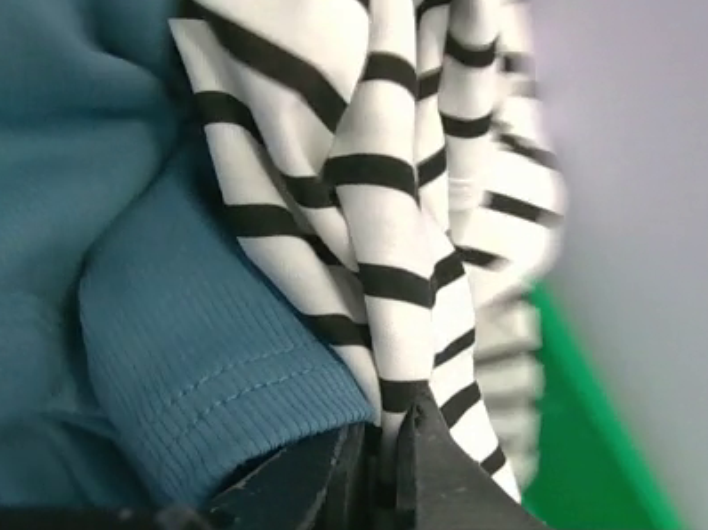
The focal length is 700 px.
On which side, left or right, of the fingers is the teal cloth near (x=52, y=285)? Tell me briefly. Easy: left.
My fingers vs the green tray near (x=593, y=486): how far apart, left to right? I need it in m. A rough figure will do. Tell me briefly. Estimate: 0.07 metres right.
Along the line the hand is pointing, how far ahead of the fingertips does the green tray lie? I need it in m. A rough figure will do. Tell me briefly. About 0.04 metres along the axis.
